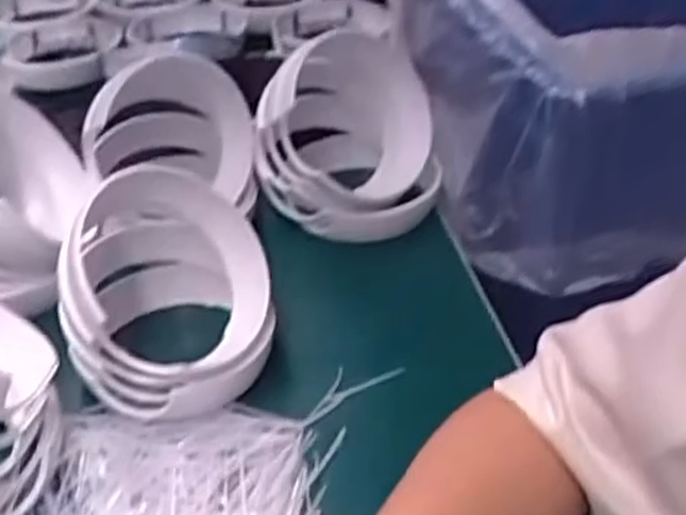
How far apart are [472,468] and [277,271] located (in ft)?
0.877

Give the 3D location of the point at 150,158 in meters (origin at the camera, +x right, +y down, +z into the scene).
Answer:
(-0.149, -0.077, 0.645)

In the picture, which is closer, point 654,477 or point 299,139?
point 654,477

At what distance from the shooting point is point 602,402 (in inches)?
12.87

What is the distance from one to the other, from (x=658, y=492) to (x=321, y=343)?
0.264 meters

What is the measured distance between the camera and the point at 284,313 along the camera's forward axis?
539 millimetres

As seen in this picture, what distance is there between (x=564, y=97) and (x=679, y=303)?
0.740ft

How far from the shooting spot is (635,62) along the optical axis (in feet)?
2.591

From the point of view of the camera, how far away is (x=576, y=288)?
552 mm

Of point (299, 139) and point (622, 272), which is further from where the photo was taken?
point (299, 139)

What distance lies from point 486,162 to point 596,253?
0.324 ft

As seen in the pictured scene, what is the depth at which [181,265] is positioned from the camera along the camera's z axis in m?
0.531

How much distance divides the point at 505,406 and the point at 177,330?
261 millimetres

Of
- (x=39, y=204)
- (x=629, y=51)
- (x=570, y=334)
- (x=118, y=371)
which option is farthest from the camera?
(x=629, y=51)

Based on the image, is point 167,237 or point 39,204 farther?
point 39,204

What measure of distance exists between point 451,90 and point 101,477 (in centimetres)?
38.8

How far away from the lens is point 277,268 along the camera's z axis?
58.5cm

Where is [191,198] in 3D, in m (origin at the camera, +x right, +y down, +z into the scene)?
(-0.089, -0.035, 0.489)

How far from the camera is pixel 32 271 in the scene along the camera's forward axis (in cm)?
51.8

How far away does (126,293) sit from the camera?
529 millimetres

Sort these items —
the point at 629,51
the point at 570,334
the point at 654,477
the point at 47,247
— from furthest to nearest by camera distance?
1. the point at 629,51
2. the point at 47,247
3. the point at 570,334
4. the point at 654,477

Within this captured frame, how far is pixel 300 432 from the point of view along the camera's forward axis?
45.1 cm

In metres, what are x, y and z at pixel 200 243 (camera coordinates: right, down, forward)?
(-0.088, -0.009, 0.515)
